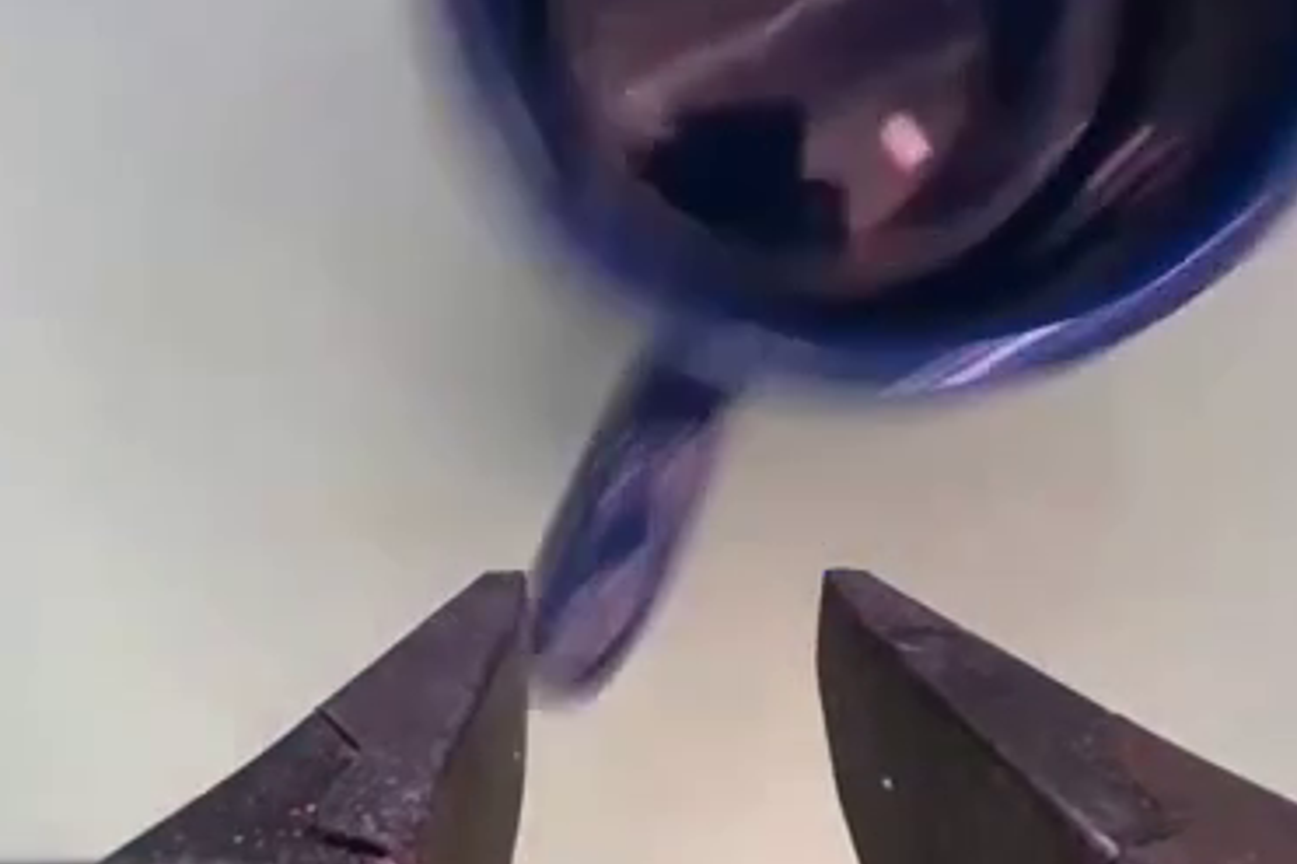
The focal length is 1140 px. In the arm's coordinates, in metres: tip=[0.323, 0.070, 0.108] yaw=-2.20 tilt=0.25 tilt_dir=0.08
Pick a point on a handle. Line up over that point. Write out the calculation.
Handle: pixel (617, 529)
Where the gripper would land: (745, 438)
Gap right in the image ≈ -0.015 m
Gap up in the image ≈ -0.001 m
Image right, in the arm's axes = (cos(yaw), sin(yaw)) = (cos(-2.20), sin(-2.20)) = (-0.589, -0.808)
Image up, in the arm's axes = (-sin(yaw), cos(yaw)) = (0.808, -0.589)
Move = gap right × image right + gap up × image up = -0.015 × (-0.589, -0.808) + (-0.001) × (0.808, -0.589) = (0.008, 0.013) m
Goal = tip + move = (0.323, 0.070) + (0.008, 0.013) = (0.331, 0.083) m
Length of the move = √(0.008² + 0.013²) = 0.015 m
Lined up to begin with (within 0.02 m)? 0.015 < 0.02, so yes
